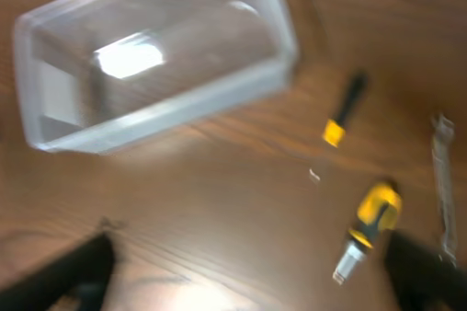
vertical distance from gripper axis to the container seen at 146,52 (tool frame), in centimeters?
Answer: 1.0 cm up
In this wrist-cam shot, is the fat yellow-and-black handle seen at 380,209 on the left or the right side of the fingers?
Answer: right
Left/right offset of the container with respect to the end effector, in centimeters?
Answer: 15.6 cm to the left
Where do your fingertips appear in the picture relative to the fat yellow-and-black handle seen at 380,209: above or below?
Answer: below
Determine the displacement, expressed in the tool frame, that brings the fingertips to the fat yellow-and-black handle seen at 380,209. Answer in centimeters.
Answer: 14.3 cm to the right / 12.7 cm down / 19.4 cm forward
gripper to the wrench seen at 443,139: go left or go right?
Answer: right
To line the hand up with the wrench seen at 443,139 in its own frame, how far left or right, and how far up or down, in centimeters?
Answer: 23.0 cm to the right / 6.9 cm down
